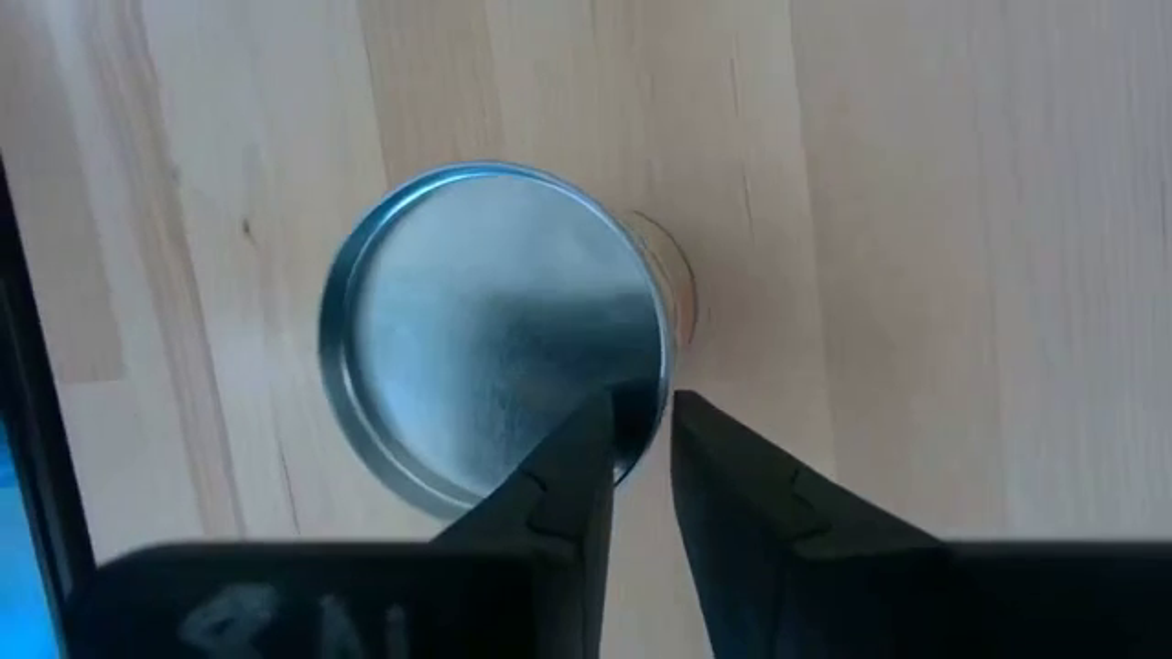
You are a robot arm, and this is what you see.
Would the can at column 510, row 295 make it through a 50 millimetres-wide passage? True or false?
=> False.
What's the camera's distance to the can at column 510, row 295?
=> Approx. 117 millimetres.
